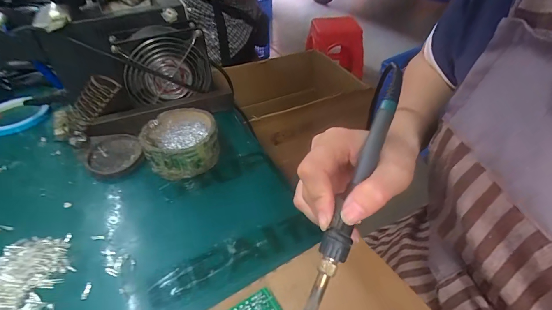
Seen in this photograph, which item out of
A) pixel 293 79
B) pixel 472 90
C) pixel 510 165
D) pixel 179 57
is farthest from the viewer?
pixel 293 79

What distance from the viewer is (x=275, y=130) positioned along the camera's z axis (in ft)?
2.795

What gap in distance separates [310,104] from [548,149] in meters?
0.699

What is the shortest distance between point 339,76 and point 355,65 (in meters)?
0.739

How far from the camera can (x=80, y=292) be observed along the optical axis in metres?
0.260

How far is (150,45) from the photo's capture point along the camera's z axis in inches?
14.78

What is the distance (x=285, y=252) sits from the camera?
11.44 inches

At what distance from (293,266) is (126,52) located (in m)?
0.316

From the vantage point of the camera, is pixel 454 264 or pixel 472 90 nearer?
pixel 472 90

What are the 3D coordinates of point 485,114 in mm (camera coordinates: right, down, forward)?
(138, -26, 200)

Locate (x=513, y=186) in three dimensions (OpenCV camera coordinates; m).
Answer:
(0.141, 0.019, 0.179)

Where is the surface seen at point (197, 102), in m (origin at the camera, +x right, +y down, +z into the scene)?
(-0.113, -0.076, 0.436)

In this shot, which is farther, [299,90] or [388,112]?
[299,90]

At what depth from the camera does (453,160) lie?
0.714ft

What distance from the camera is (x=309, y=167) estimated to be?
205 millimetres

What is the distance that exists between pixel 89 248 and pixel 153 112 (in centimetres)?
19.6

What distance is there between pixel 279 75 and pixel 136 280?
919mm

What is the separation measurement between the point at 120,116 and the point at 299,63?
793 mm

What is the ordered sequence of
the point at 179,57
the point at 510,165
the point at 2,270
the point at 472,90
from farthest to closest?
the point at 179,57
the point at 2,270
the point at 472,90
the point at 510,165

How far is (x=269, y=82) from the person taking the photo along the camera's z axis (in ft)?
3.548

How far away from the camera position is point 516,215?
181 millimetres

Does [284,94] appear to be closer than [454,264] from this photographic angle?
No

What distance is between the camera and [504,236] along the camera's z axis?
19.5 centimetres
